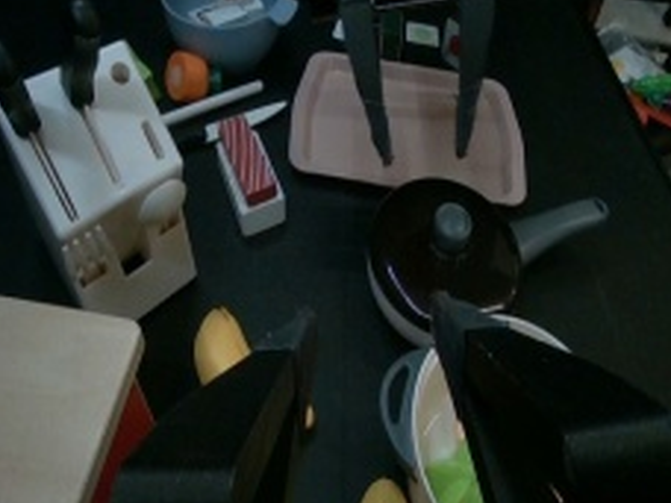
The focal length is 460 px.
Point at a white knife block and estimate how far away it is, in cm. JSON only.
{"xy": [92, 166], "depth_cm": 23.4}
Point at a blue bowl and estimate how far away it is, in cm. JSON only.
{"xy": [222, 48], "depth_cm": 43.3}
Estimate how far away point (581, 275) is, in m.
0.375
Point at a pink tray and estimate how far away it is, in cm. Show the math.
Location: (401, 122)
Edges: (292, 109), (521, 145)
Span in the image = sqrt((521 - 292)**2 + (145 - 109)**2) = 232 px
Physical span ~ 21.8 cm
Depth = focal length * physical span / span in the image = 460 * 21.8 / 232 = 43.2 cm
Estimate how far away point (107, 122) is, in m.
0.241
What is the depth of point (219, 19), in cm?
44.8
